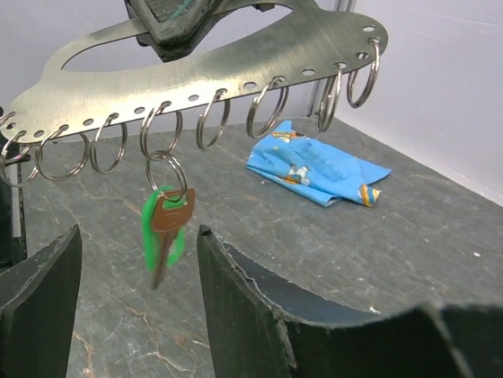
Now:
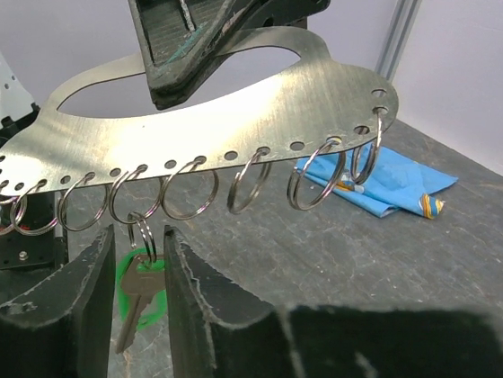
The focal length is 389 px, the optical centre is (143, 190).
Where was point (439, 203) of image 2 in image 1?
[376, 192]
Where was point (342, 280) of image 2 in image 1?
[292, 264]
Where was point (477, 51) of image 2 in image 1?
[401, 56]
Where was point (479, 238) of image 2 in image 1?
[410, 222]
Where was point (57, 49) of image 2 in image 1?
[11, 54]
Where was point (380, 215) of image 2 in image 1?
[324, 205]
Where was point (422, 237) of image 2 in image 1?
[362, 222]
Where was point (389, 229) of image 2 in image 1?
[332, 217]
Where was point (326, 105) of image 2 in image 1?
moved
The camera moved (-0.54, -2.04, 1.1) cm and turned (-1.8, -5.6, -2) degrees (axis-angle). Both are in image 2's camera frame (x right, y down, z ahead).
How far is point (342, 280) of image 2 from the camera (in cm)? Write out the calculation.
Same point in image 1: (292, 264)
Lens distortion: small
Corrected for the turn = (292, 264) rotated by (1.8, 5.6, 2) degrees = (334, 260)
Shift in y = 260 - 280 = -20 px
Pixels from centre = 260 - 190 = 70 px
Depth = (focal length * move down - pixels from centre * move ahead) / shift = (389 * (-2.04) - 70 * 1.1) / (-20) = (-793.56 - 77) / (-20) = -870.56 / (-20) = 43.5 cm
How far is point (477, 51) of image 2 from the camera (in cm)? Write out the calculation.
Same point in image 1: (401, 56)
Lens distortion: small
Corrected for the turn = (401, 56) rotated by (1.8, 5.6, 2) degrees = (469, 42)
Shift in y = 42 - 51 = -9 px, too small to triangulate
Depth ~ 67.4 cm
